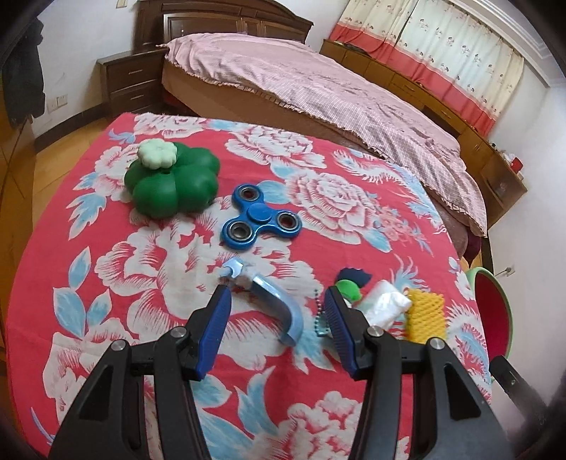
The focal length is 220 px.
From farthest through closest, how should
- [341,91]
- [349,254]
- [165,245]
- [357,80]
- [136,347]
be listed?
[357,80], [341,91], [349,254], [165,245], [136,347]

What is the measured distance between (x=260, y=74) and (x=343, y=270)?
932mm

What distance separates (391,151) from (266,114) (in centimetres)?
48.1

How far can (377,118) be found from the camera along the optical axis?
2.223 feet

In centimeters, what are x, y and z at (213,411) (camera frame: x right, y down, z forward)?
(-4.3, 11.2, 9.9)

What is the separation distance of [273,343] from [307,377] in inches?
1.40

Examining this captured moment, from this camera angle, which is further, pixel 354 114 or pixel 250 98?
pixel 250 98

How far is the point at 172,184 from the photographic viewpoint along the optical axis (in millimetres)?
161

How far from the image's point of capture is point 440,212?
0.557m

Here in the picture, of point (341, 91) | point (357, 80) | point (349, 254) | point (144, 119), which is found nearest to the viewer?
point (349, 254)

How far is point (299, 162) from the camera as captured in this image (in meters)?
0.271

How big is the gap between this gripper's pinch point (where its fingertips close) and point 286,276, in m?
0.041

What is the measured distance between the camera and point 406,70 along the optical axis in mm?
1953

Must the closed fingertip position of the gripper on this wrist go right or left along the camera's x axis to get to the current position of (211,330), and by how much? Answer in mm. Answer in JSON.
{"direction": "left", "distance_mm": 29}

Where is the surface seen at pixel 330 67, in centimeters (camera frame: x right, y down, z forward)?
(42.0, -141.0, 139.9)

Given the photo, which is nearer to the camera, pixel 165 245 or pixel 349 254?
pixel 165 245

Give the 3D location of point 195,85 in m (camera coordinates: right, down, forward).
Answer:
(-0.446, -0.778, 0.881)

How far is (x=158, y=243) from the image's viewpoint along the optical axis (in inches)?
6.12

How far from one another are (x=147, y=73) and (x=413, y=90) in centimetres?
285.7

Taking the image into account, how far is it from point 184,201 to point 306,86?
2.714ft

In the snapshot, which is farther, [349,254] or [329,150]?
[329,150]

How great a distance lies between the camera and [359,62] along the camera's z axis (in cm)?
212.6

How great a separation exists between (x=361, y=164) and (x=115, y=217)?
33.8 cm

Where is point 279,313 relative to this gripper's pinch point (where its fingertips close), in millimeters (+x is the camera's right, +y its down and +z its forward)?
(-1, 20, 15)

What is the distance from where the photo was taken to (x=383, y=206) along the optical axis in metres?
0.270

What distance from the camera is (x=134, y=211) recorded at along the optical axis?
0.165m

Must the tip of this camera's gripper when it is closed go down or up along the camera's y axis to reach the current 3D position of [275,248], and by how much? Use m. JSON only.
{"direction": "up", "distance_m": 0.023}
